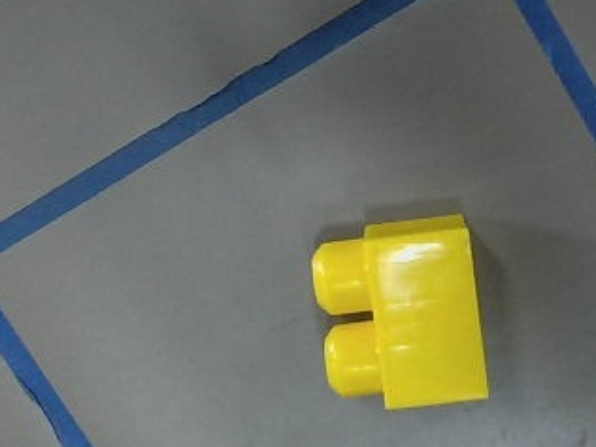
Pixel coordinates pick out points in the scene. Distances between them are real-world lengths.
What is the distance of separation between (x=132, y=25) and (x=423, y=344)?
0.158m

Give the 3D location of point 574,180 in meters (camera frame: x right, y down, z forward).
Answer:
(0.104, -0.016, 0.323)

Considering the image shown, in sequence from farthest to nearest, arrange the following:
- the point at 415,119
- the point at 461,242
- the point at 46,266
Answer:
the point at 46,266 > the point at 415,119 > the point at 461,242

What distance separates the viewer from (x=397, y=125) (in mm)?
326

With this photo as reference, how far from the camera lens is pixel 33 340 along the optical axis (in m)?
0.353

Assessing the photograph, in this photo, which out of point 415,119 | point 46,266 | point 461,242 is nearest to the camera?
point 461,242

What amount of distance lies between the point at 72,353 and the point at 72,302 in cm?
2.0

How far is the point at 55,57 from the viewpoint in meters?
0.333

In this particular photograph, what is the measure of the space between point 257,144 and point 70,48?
7.7 centimetres

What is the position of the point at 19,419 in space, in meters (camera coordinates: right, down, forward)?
(-0.108, 0.076, 0.359)

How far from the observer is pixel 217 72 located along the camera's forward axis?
328mm

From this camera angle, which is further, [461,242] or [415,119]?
[415,119]

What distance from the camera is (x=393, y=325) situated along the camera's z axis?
1.007 ft

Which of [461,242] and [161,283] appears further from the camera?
[161,283]

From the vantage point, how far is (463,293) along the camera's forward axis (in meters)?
0.302

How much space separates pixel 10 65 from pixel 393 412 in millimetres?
196

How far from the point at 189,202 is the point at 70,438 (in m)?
0.105

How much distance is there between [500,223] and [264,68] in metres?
0.107

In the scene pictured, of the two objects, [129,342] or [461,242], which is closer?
[461,242]

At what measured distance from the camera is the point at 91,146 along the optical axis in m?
0.338

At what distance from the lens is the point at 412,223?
0.322 m

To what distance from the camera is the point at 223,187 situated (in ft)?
1.102

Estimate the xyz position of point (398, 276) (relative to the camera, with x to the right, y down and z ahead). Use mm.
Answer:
(35, 18, 304)
